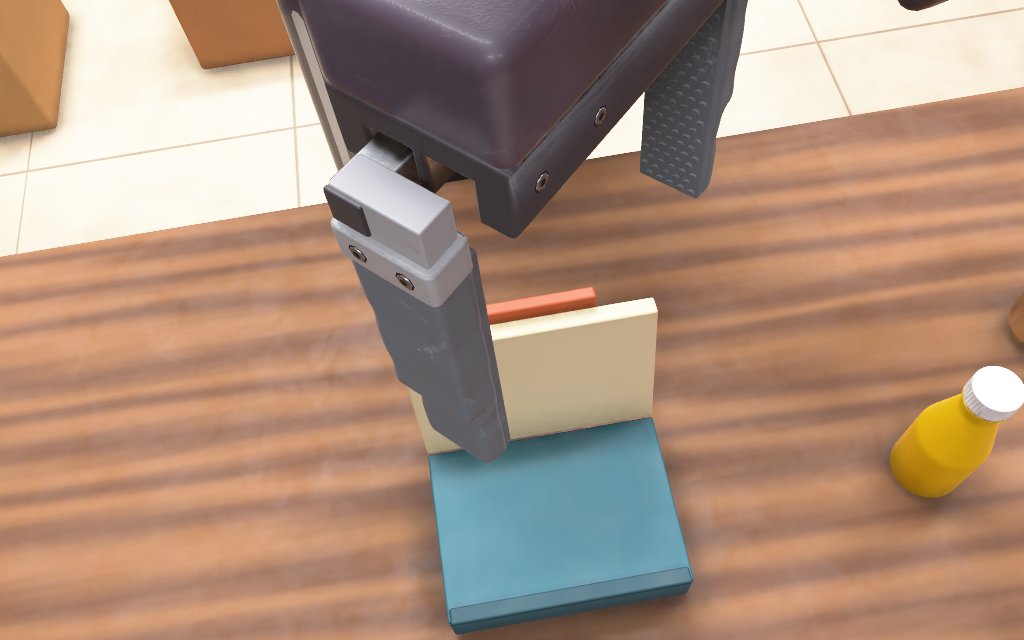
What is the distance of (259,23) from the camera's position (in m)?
2.04

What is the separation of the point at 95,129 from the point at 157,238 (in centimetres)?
137.2

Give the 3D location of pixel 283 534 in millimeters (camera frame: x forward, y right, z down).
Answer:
(735, -185, 174)

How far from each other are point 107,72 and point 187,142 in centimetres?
32.5

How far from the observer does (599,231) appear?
2.825 ft

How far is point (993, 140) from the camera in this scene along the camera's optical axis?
2.905 ft

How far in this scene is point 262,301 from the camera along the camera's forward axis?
845mm

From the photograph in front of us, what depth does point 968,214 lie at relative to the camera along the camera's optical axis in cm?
84.6

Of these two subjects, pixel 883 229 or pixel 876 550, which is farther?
pixel 883 229

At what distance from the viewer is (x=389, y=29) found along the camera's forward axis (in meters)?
0.15

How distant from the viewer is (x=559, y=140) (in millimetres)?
175

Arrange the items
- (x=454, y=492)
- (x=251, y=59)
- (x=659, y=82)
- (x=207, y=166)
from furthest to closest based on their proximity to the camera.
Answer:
1. (x=251, y=59)
2. (x=207, y=166)
3. (x=454, y=492)
4. (x=659, y=82)

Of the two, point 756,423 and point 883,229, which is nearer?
point 756,423

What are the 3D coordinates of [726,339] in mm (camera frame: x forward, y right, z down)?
(797, 188, 17)

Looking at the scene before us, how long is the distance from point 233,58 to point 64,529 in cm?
160.2

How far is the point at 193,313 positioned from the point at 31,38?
5.038 ft

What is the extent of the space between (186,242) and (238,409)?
195 millimetres

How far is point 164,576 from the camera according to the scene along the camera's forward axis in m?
0.72

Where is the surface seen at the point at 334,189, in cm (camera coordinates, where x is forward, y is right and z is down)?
(17.9, -3.5, -2.6)

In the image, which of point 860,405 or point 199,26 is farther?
point 199,26

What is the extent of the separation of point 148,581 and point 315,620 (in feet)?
0.47

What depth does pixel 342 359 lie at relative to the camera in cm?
81.1

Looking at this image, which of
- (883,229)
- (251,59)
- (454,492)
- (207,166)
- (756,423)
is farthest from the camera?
(251,59)
